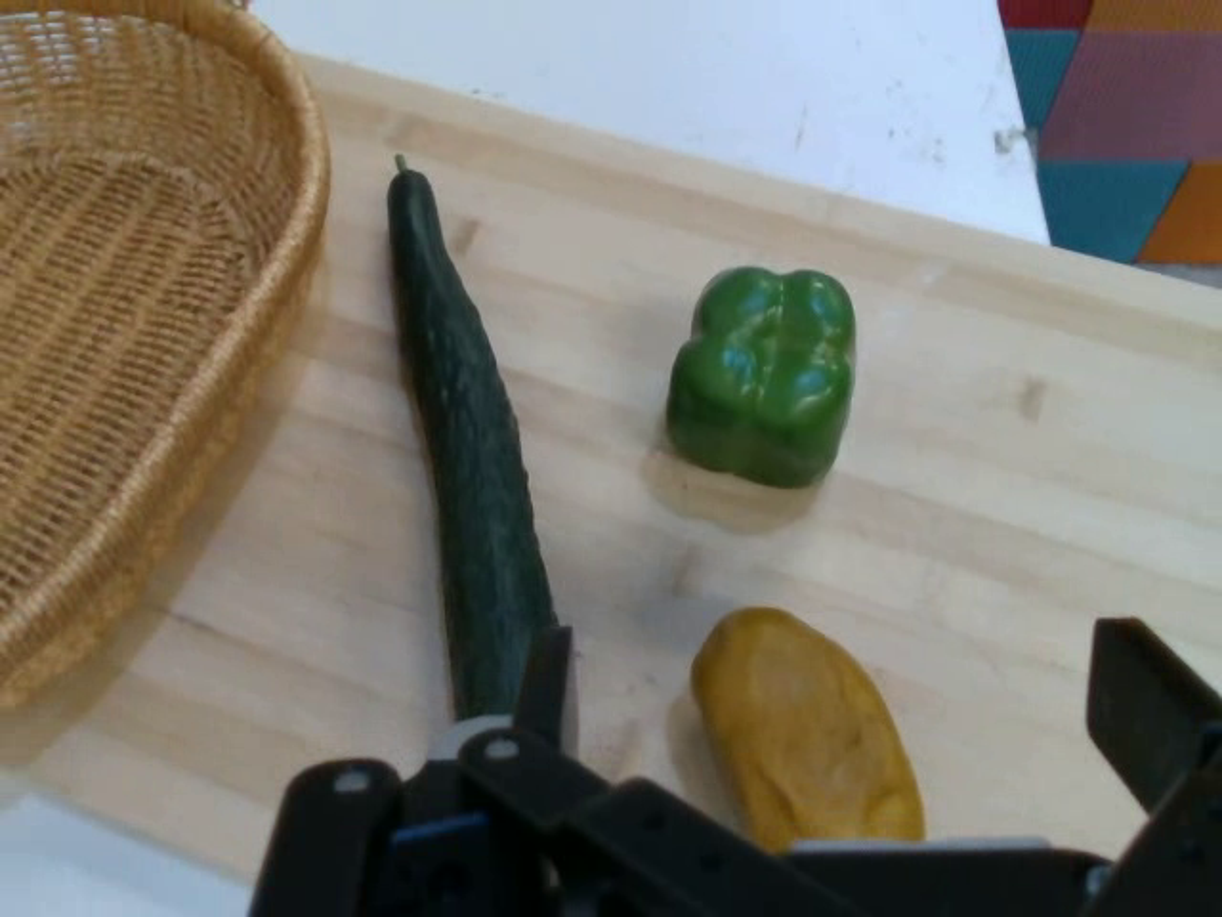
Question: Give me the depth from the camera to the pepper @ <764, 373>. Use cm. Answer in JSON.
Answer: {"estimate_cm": 37.9}

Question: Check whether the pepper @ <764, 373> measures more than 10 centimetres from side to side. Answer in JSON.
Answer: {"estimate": false}

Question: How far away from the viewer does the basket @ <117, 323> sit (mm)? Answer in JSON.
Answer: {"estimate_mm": 479}

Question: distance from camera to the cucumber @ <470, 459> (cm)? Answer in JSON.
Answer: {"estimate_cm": 41.0}

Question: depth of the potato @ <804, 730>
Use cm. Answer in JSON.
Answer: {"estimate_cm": 34.4}

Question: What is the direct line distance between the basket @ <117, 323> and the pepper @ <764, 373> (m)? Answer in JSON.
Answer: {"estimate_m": 0.274}

